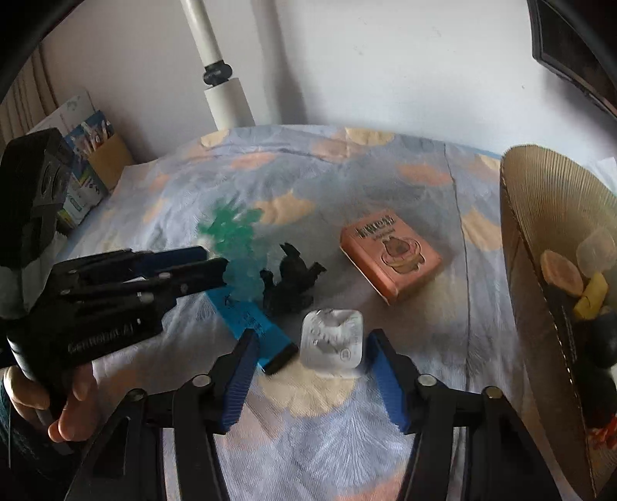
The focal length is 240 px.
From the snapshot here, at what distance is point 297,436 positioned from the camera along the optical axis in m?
0.101

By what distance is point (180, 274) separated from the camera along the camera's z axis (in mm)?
115

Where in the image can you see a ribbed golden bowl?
(540, 192)

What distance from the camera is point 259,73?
244 millimetres

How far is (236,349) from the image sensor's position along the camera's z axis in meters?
0.096

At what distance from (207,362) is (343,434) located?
0.093 metres

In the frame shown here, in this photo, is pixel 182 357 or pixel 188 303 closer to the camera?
pixel 182 357

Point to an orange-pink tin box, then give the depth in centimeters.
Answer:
(389,254), 13.2 centimeters

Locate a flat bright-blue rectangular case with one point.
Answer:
(254, 327)

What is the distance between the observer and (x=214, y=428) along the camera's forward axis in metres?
0.060

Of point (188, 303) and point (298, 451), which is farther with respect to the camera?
point (188, 303)

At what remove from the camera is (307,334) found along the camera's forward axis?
0.101m

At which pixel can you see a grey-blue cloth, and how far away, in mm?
[347, 436], 97 mm

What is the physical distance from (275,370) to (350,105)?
32.0 centimetres

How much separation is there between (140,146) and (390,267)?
583 mm

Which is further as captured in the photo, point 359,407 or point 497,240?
point 497,240

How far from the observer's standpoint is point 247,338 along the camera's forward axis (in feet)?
0.344

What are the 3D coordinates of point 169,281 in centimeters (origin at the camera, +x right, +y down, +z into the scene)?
(-6.9, 0.5, 10.2)

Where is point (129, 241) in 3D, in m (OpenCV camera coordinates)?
(-0.228, -0.038, 0.235)

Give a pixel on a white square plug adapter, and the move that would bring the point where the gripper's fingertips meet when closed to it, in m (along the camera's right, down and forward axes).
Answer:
(333, 343), offset (0.009, -0.006, -0.033)

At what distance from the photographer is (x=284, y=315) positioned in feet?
0.471

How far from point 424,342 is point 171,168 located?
0.391 metres
